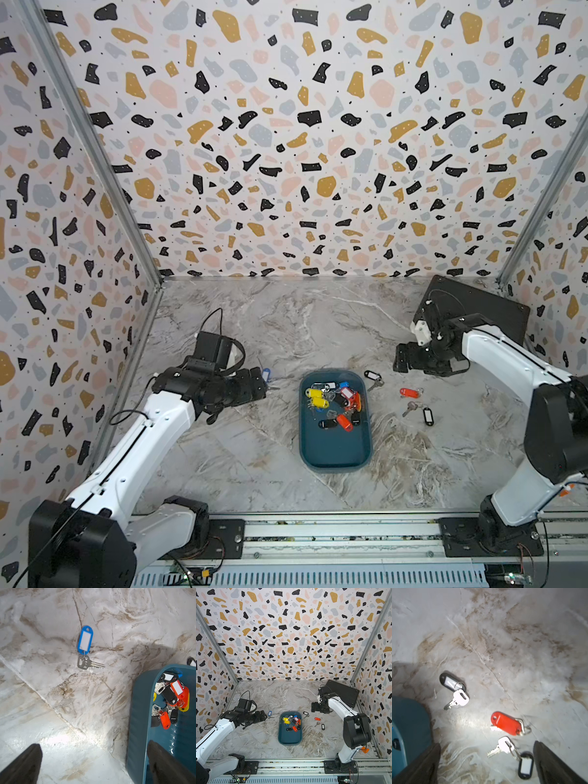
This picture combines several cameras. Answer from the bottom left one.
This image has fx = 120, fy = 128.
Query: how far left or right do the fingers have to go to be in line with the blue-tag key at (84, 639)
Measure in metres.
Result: left by 0.018 m
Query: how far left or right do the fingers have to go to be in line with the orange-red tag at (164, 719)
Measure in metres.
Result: right by 0.162 m
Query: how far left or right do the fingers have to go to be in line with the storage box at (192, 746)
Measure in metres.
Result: right by 0.219 m
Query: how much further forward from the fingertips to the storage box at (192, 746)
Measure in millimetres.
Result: 116 mm
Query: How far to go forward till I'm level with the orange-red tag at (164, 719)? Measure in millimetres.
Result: 149 mm
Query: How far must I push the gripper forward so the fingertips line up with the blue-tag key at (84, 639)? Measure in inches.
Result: 6.0 in
